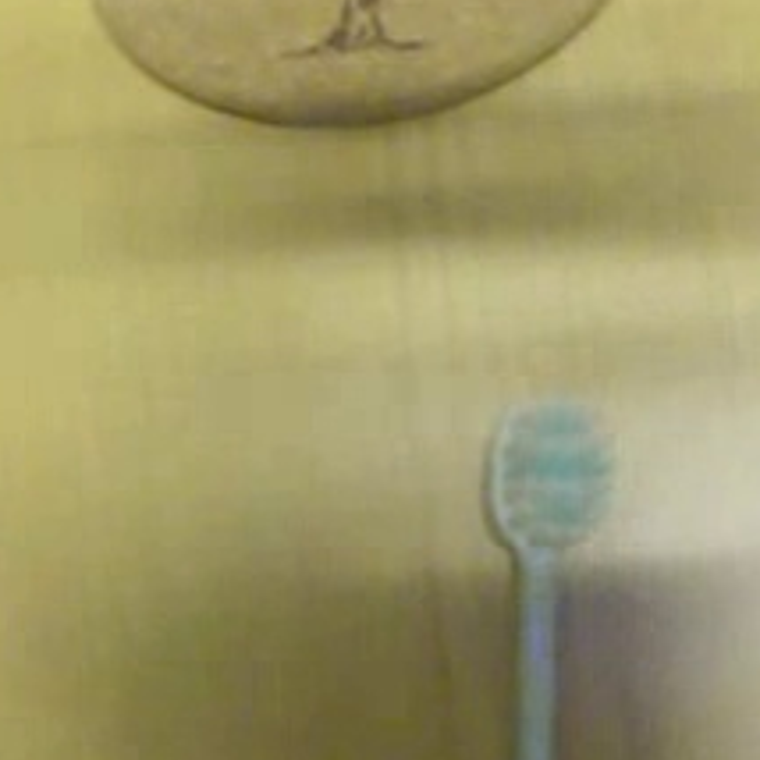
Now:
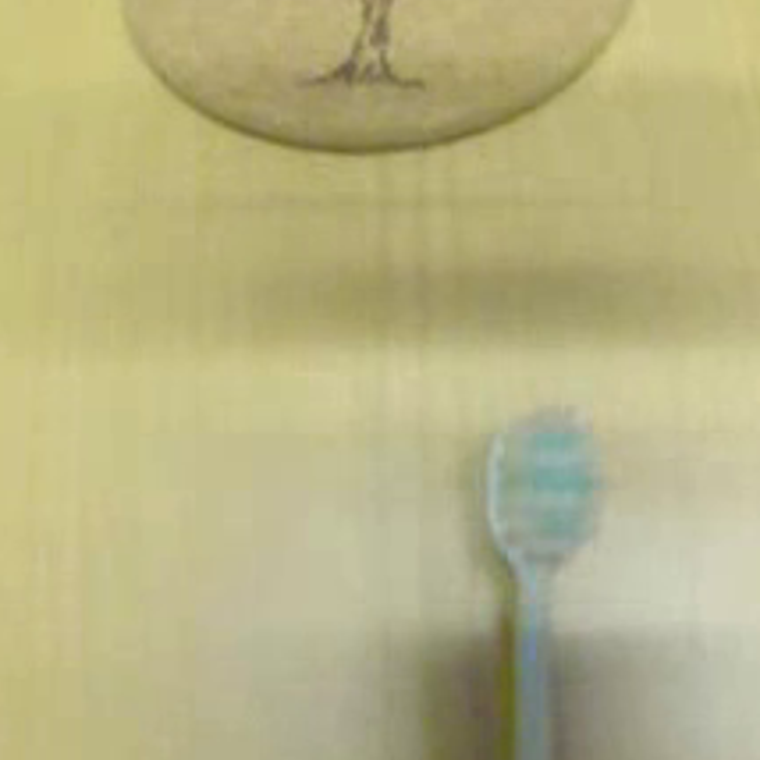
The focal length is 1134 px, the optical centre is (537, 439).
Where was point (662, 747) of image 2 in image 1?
[733, 724]
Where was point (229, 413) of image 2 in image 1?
[246, 402]
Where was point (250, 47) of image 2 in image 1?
[230, 20]
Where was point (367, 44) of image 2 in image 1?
[356, 6]
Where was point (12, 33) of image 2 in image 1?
out of view
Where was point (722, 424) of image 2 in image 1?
out of view
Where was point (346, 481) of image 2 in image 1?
[376, 465]
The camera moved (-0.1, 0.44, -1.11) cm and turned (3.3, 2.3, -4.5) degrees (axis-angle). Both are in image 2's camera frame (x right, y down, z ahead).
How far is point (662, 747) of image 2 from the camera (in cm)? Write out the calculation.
Same point in image 1: (733, 724)
Lens distortion: too large to triangulate
Depth ≈ 17.0 cm
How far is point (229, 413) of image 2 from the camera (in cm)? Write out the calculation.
Same point in image 1: (246, 402)
Lens distortion: too large to triangulate
Depth ≈ 18.1 cm
